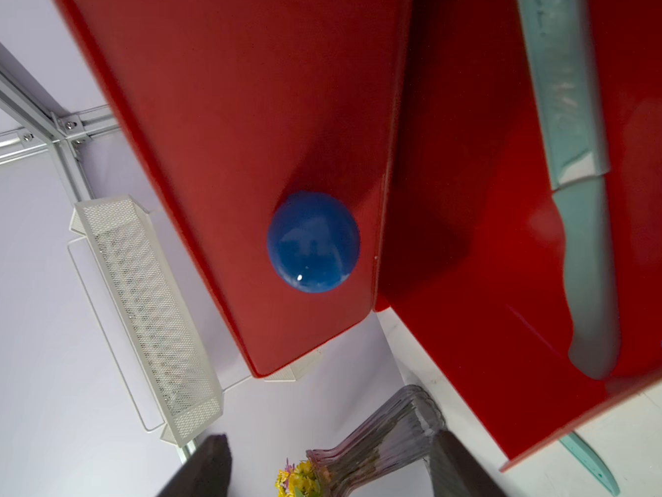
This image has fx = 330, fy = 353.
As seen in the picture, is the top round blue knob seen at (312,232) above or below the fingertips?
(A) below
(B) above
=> B
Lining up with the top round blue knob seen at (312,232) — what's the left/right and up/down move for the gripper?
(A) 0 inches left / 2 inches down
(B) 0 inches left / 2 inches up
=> B
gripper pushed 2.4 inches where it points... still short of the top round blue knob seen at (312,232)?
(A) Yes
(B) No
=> B
